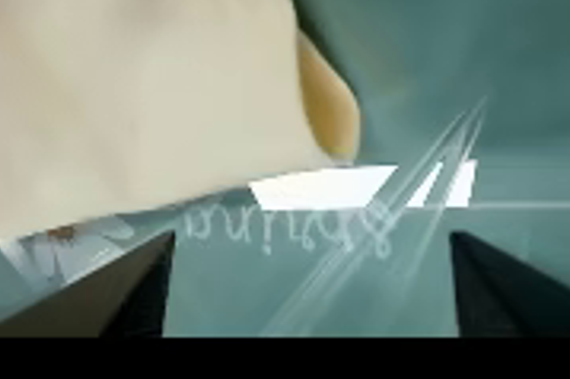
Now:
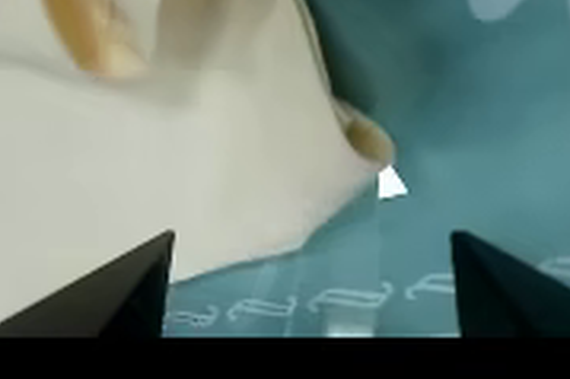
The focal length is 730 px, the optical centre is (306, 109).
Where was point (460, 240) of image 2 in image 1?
on the gripper
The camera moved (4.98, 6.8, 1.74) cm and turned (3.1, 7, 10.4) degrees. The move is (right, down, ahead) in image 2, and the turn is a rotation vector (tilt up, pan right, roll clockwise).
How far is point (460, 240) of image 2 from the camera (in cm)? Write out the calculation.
Match in image 1: it moves with the camera, so can't triangulate
Estimated depth: about 19.0 cm
